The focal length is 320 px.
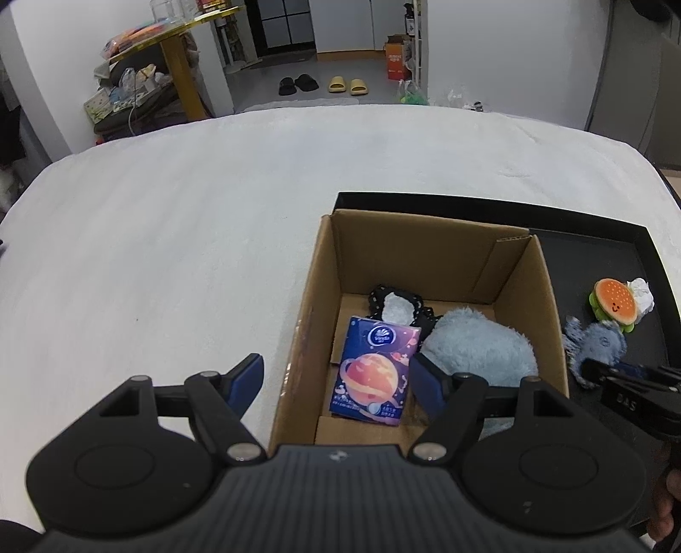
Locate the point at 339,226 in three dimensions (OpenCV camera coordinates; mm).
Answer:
(2, -41, 229)

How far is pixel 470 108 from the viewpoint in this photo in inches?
49.45

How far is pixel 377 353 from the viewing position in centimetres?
22.0

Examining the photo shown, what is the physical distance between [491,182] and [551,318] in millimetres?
302

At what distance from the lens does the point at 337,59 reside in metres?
2.191

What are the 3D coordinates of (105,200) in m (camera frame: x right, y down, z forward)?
(-0.469, -0.168, 0.503)

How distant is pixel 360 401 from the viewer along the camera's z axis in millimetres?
213

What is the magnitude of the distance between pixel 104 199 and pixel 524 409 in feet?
2.349

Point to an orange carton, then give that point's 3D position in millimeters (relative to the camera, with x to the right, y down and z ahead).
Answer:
(398, 58), at (399, -1468, 1664)

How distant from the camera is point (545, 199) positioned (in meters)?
0.369

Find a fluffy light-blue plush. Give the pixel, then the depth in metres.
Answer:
(478,347), 0.169 metres

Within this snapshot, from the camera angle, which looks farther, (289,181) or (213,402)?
(289,181)

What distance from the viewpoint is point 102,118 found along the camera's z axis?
1072 mm

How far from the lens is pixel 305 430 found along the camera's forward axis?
7.30 inches

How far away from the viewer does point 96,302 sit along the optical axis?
13.60 inches

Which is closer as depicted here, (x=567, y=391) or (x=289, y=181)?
(x=567, y=391)

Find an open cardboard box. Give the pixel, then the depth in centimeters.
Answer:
(549, 297), 16.7 centimeters

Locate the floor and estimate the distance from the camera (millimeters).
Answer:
(323, 85), 1821 millimeters

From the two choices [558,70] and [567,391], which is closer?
[567,391]

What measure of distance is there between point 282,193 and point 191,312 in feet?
0.667

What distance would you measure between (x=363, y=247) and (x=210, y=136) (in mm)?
516
